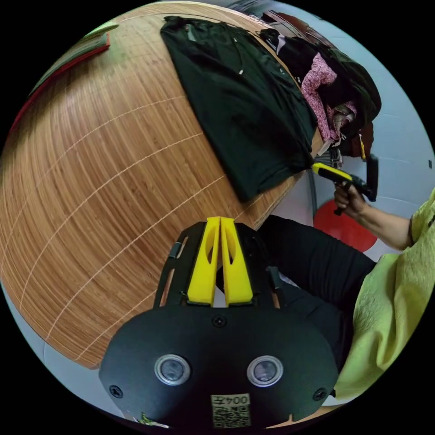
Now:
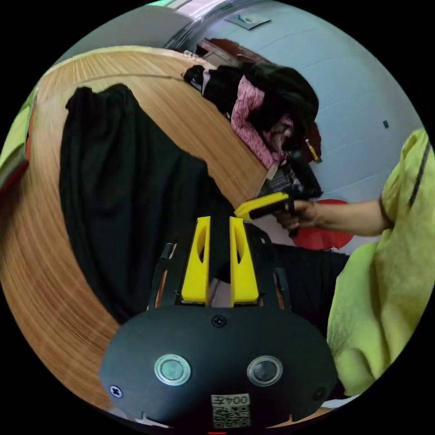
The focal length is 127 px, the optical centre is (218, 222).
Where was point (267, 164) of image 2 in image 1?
[325, 137]
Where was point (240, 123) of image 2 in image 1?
[310, 91]
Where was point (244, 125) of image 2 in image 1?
[313, 94]
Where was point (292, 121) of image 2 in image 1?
[356, 110]
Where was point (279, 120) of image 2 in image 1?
[344, 103]
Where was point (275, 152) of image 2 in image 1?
[333, 130]
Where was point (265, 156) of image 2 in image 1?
[325, 129]
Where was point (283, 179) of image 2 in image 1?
[328, 160]
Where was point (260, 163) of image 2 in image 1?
[319, 133]
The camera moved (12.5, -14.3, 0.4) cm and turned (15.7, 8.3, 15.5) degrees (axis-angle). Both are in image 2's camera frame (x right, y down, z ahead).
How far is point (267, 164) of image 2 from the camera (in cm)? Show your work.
In image 1: (325, 137)
Lens distortion: too large to triangulate
Depth by eye ≈ 77.2 cm
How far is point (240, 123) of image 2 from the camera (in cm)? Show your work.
In image 1: (310, 91)
Lens distortion: too large to triangulate
Depth by eye ≈ 64.0 cm
